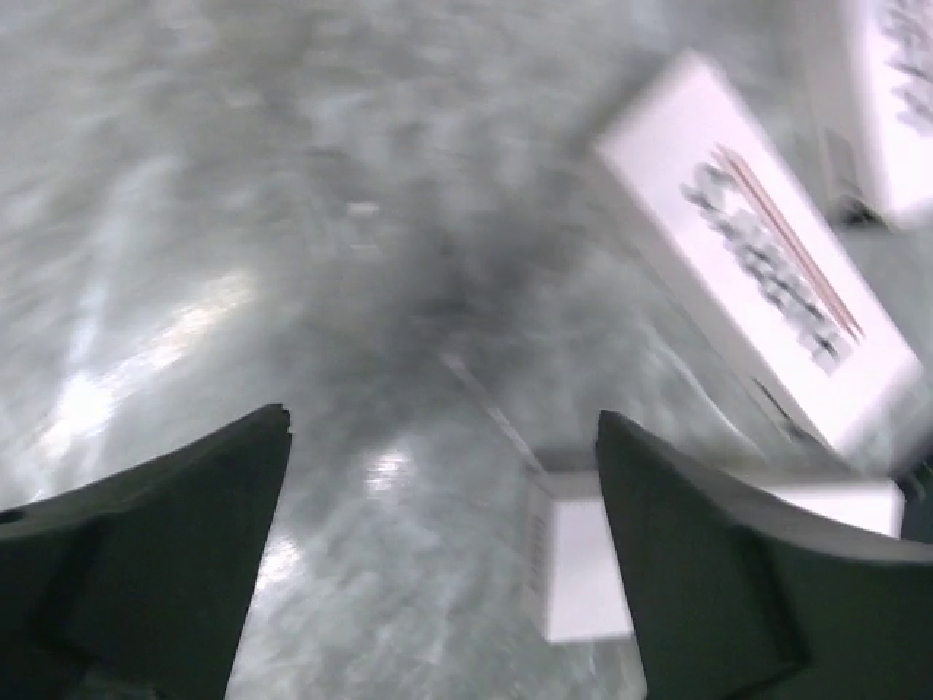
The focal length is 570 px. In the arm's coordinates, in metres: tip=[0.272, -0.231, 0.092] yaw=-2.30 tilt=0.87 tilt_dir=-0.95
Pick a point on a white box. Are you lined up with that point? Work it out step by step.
White box: at (717, 215)
Where the gripper would land if lowered straight down: (401, 389)
Offset right in the picture ≈ 0.114 m
Offset up in the picture ≈ 0.067 m
Picture right, in the arm's axes = (cos(yaw), sin(yaw)) = (cos(-2.30), sin(-2.30)) = (-0.666, -0.746)
Picture up, in the arm's axes = (-sin(yaw), cos(yaw)) = (0.746, -0.666)
Move = offset right × picture right + offset up × picture up = 0.114 × (-0.666, -0.746) + 0.067 × (0.746, -0.666) = (-0.026, -0.130) m
Goal = tip + move = (0.272, -0.231) + (-0.026, -0.130) = (0.246, -0.361) m
Length of the move = √((-0.026)² + (-0.130)²) = 0.133 m
Lined up (within 0.02 m)? 0.133 ≥ 0.02, so no
